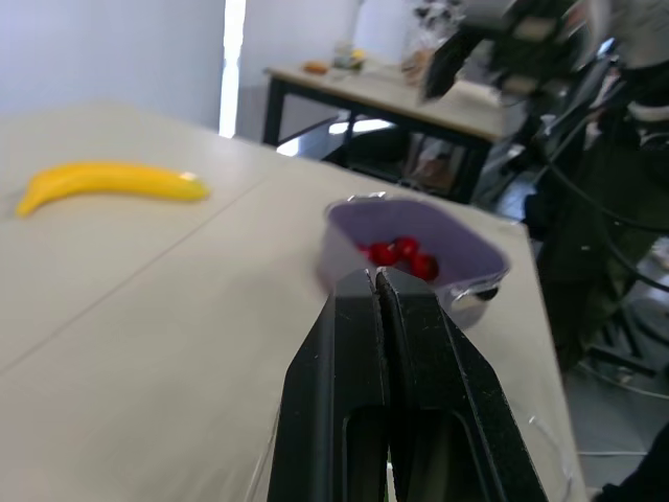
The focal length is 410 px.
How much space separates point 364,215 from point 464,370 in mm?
373

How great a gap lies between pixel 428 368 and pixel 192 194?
1.551 ft

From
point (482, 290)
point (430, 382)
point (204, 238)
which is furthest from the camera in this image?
point (204, 238)

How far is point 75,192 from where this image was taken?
442 millimetres

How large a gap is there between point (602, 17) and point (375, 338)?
32.2 centimetres

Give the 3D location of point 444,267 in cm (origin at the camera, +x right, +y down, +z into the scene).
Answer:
(11.7, 1.5, 44.0)

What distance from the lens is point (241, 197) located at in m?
0.532

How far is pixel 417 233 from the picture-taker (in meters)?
0.458

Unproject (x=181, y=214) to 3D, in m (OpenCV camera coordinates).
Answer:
(-0.175, -0.043, 0.464)

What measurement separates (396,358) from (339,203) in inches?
13.39

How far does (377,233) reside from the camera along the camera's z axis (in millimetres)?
450

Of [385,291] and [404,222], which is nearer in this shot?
[385,291]

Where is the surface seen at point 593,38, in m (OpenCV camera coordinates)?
(0.167, -0.139, 0.262)

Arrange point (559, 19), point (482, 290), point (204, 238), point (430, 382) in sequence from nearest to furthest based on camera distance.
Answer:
point (430, 382) < point (559, 19) < point (482, 290) < point (204, 238)

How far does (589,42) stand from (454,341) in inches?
11.23

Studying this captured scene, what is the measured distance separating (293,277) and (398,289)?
333 mm

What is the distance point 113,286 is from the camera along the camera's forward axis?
1.129 feet

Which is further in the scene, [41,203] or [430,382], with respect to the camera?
[41,203]

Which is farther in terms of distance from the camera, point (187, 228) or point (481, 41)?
point (187, 228)

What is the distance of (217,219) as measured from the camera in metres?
0.474

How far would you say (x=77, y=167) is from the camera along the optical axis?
0.443m

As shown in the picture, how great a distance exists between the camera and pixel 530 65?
0.273 metres

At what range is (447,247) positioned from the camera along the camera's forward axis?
0.439 meters
